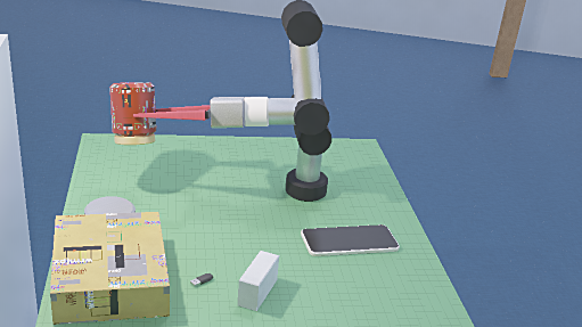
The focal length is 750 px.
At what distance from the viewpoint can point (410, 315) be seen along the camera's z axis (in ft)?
3.69

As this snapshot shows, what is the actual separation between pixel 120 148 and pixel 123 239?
430mm

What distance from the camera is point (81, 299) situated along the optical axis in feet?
3.35

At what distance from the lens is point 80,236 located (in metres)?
1.13

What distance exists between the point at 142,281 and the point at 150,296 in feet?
0.08

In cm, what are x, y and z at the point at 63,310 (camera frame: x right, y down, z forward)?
(-31.8, 20.5, 102.3)

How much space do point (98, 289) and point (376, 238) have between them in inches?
19.64

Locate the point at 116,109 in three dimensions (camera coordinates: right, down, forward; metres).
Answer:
(-0.299, -0.091, 1.279)

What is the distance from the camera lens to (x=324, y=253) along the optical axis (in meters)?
1.24

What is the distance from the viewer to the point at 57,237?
1.12m

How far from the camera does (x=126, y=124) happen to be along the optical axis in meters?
1.28

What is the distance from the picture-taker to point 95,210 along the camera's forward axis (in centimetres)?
124.4

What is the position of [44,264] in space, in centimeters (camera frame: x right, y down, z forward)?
(-72.2, 29.7, 215.4)

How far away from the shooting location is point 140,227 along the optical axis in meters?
1.17

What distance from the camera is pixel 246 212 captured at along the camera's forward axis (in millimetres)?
1349
